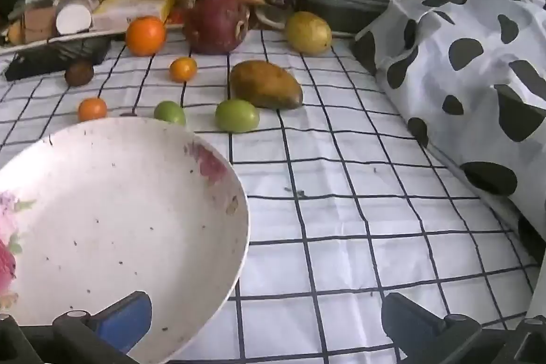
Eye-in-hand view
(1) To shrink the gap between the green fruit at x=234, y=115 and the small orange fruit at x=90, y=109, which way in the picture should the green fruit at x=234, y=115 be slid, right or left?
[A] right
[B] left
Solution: [B]
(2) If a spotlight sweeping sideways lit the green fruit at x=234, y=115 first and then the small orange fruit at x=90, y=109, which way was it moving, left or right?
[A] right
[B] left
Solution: [B]
